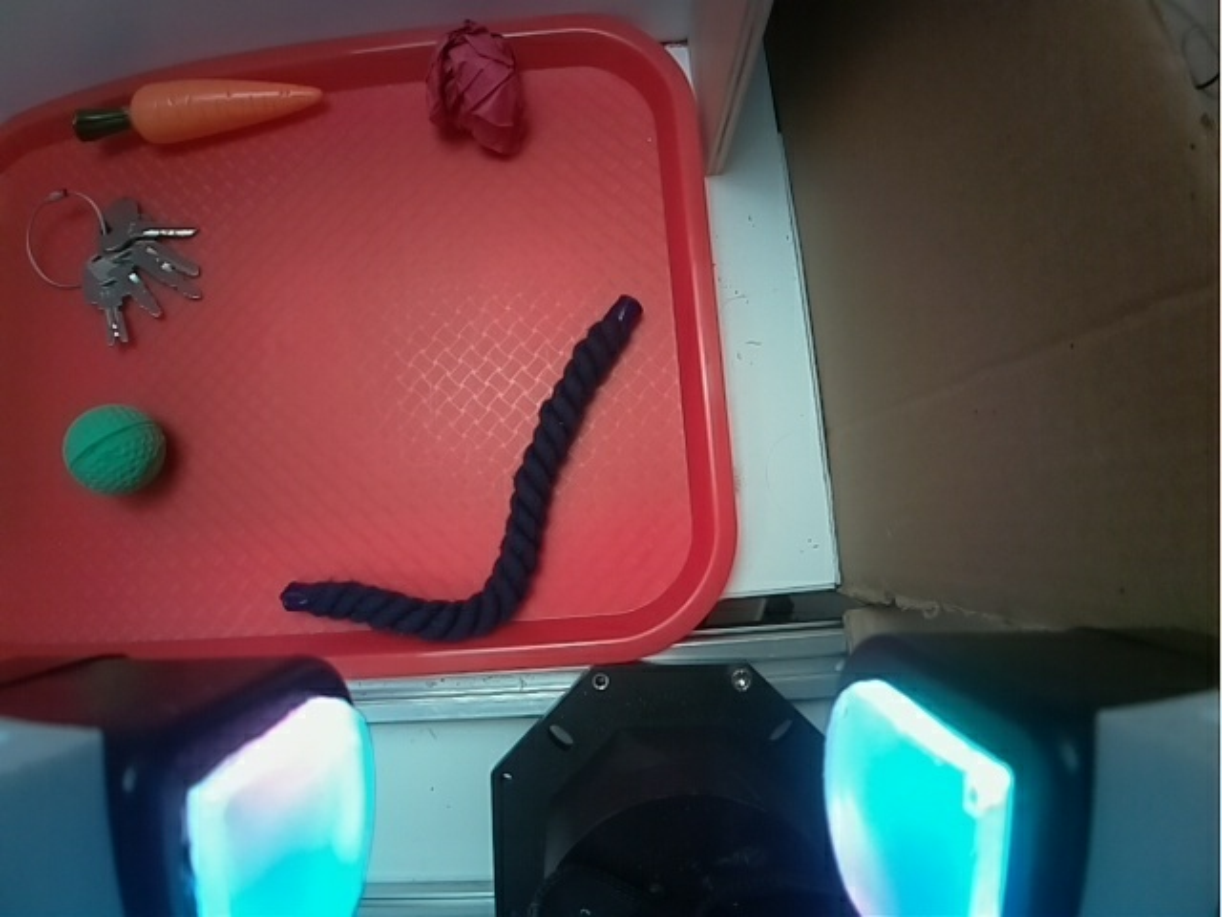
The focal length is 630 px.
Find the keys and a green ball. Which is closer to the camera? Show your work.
Keys: pixel (123, 268), depth ≈ 30.1 cm
Green ball: pixel (115, 447), depth ≈ 26.0 cm
Depths: 26.0 < 30.1
Closer to the camera: green ball
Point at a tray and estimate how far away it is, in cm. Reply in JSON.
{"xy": [703, 381], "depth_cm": 28.1}
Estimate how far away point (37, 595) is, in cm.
29.3
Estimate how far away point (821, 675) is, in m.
0.281
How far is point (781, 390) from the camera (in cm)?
29.3
